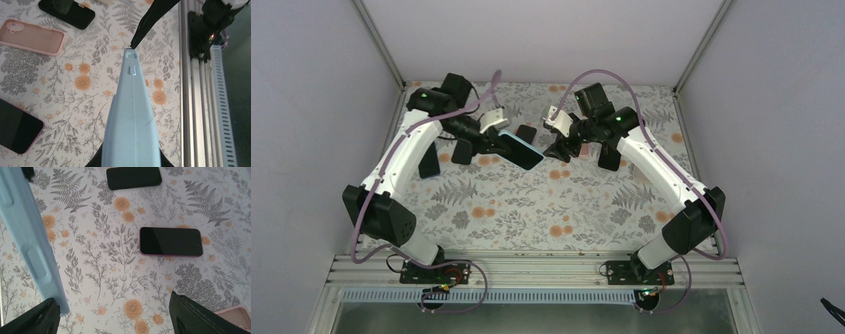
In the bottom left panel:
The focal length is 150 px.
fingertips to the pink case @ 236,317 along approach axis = 158 millimeters.
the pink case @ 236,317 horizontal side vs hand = Right.
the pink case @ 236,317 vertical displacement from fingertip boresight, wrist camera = Down by 187 millimeters.
